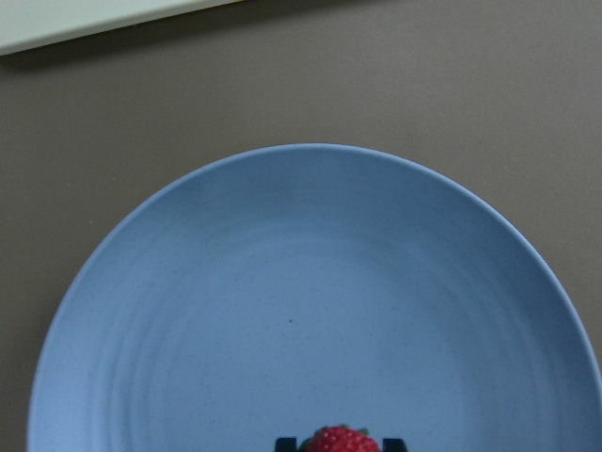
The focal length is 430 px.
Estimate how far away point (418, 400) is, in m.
0.191
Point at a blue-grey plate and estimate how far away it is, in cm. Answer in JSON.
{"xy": [297, 289], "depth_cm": 20.2}
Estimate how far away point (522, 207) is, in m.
0.206
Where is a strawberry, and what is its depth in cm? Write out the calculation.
Pixel: (340, 438)
Edges: (308, 438), (372, 438)
Size in the image = 372 - 308 = 64 px
True size: about 2.2 cm
Distance from the camera = focal length * true size / size in the image = 430 * 2.2 / 64 = 14.8 cm
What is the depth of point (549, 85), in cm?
21.6
